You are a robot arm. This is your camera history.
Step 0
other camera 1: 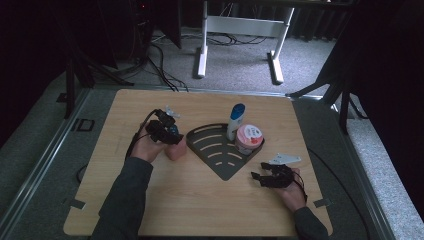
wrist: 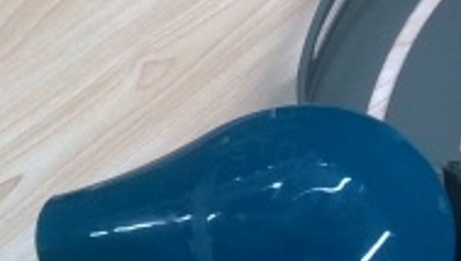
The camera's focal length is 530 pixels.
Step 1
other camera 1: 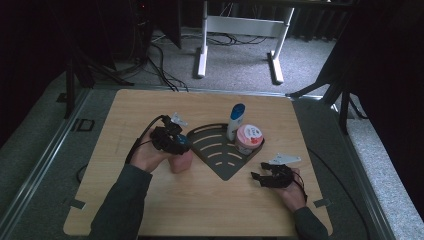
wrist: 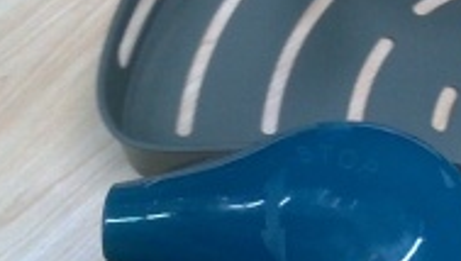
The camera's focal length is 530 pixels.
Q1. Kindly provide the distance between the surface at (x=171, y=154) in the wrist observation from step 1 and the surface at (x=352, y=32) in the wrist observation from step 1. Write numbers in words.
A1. Twelve centimetres.

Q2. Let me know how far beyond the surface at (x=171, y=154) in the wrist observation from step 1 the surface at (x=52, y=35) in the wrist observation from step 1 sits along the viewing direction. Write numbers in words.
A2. Seven centimetres.

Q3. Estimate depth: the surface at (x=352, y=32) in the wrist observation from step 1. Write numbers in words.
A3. Twenty-seven centimetres.

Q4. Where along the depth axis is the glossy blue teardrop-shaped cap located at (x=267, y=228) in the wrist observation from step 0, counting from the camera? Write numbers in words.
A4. Seven centimetres.

